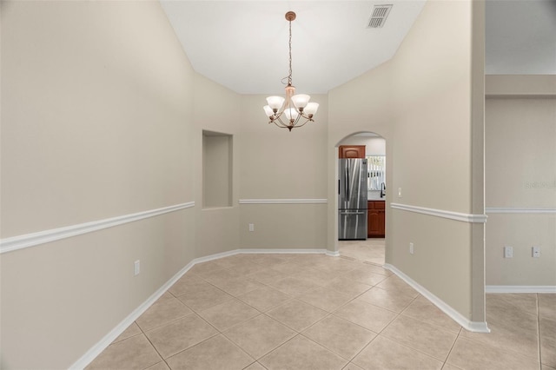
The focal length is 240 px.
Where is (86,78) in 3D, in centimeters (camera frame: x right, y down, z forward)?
(-123, -68, 152)

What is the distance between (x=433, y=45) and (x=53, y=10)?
3.02 m

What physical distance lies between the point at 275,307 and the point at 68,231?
174 centimetres

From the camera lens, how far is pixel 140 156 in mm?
2158

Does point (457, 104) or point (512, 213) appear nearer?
point (457, 104)

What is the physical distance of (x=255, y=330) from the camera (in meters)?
1.89

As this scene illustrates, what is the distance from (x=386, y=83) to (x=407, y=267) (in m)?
2.49

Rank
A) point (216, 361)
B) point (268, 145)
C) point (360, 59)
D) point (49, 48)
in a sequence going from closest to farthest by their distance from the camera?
point (49, 48) → point (216, 361) → point (360, 59) → point (268, 145)

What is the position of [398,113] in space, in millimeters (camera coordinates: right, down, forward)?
(1591, -948, 3141)

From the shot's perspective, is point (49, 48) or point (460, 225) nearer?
point (49, 48)

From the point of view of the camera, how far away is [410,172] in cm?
286

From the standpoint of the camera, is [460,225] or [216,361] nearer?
[216,361]

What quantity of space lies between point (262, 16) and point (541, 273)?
13.4 feet

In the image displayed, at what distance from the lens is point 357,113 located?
3756mm

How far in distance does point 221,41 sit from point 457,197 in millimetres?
3044

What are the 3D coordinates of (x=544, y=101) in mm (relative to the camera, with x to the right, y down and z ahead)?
(2871, -904, 2561)

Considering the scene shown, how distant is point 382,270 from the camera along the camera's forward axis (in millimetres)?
3322

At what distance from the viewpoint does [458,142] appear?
6.78 ft

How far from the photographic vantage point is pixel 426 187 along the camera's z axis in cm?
254

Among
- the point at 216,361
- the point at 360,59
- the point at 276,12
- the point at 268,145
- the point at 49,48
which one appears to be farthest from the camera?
the point at 268,145

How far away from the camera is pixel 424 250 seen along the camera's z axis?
255 cm

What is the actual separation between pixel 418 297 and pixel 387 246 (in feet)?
3.13

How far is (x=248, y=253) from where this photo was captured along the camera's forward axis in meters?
4.21
